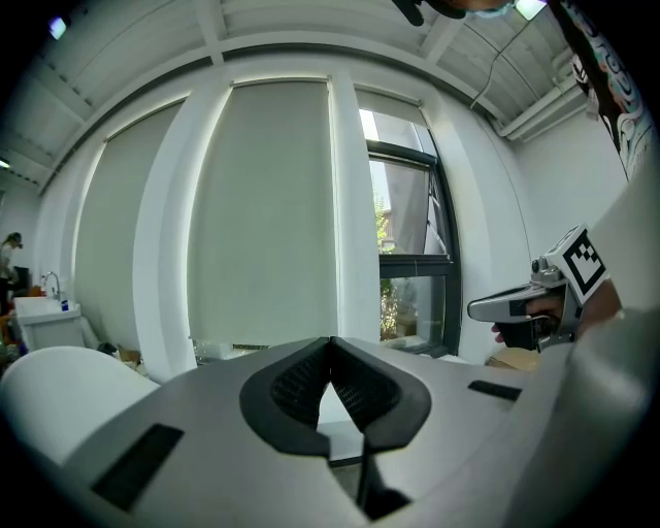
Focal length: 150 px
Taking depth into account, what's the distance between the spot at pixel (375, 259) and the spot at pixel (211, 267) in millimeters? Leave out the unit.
816
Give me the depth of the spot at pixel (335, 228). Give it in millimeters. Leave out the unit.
775
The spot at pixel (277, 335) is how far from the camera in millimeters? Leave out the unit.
733
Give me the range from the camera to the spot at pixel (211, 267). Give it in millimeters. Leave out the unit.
709
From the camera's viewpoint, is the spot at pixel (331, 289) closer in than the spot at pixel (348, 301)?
Nope
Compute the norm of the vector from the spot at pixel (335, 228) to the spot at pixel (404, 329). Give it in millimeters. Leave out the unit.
1080
